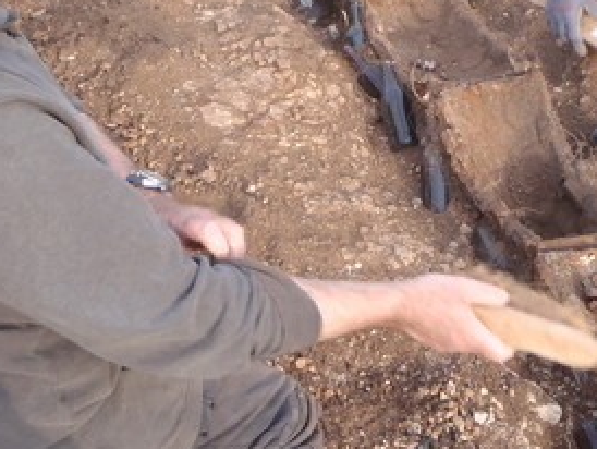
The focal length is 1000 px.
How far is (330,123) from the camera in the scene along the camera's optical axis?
3.88 metres

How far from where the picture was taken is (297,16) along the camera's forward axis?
457cm

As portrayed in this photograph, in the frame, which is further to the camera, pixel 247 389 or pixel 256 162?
pixel 256 162

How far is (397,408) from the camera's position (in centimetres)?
300

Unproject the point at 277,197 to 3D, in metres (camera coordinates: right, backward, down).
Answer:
(-0.07, -3.55, -0.10)

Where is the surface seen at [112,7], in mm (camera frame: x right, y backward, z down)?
(-814, -4342, -950)

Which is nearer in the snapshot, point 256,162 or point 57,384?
point 57,384

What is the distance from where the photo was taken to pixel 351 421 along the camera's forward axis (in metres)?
2.98

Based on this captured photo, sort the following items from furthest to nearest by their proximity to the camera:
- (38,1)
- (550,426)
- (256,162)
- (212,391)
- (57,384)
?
(38,1) > (256,162) > (550,426) > (212,391) > (57,384)

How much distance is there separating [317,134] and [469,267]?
2.67ft

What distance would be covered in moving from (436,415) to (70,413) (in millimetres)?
1248

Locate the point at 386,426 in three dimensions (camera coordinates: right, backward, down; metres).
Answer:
(0.26, -2.95, 0.57)

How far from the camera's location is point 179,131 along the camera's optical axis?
3.79 meters

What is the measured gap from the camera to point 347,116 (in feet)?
12.9

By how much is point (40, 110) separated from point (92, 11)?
110 inches

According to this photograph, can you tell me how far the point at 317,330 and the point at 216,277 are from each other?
0.92 ft

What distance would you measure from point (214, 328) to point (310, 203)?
1749 mm

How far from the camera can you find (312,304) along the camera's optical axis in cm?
201

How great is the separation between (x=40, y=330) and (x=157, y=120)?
2045mm

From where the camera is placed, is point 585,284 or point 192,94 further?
point 192,94

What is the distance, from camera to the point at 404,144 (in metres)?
3.88

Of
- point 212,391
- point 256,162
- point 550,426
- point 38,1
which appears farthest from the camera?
point 38,1

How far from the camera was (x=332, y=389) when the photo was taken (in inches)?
121
